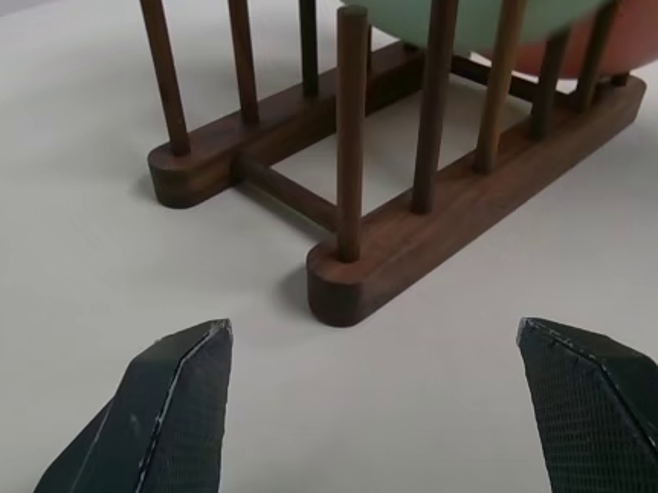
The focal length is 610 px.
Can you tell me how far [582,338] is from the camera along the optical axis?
89 millimetres

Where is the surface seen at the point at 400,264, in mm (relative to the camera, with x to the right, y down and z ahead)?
(24, 6, 207)

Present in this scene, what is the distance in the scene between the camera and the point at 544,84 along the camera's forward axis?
0.804 feet

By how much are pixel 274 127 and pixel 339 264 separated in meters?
0.099

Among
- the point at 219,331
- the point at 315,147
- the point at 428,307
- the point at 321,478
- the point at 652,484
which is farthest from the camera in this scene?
the point at 315,147

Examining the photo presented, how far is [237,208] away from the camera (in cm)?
25.0

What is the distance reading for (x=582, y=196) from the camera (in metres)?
0.258

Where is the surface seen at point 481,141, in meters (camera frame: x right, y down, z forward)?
(0.057, -0.039, 0.230)

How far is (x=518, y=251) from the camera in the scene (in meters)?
0.228

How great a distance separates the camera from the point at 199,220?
24.4cm

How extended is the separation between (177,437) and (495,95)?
18.2 cm

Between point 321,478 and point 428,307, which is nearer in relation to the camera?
point 321,478

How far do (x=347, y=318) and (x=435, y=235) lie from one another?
48 mm

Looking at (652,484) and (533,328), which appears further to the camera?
(533,328)

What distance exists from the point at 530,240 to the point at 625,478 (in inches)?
6.81

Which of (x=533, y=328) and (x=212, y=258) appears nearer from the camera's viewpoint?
(x=533, y=328)

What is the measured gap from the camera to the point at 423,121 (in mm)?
199

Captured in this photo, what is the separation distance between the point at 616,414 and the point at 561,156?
0.212 metres

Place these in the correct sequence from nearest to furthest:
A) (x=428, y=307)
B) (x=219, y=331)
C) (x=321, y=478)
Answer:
(x=219, y=331) < (x=321, y=478) < (x=428, y=307)

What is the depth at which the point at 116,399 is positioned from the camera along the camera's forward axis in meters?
0.071

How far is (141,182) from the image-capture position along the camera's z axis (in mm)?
265

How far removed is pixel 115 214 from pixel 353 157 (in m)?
0.117

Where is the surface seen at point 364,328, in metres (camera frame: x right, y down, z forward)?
(0.011, 0.027, 0.196)
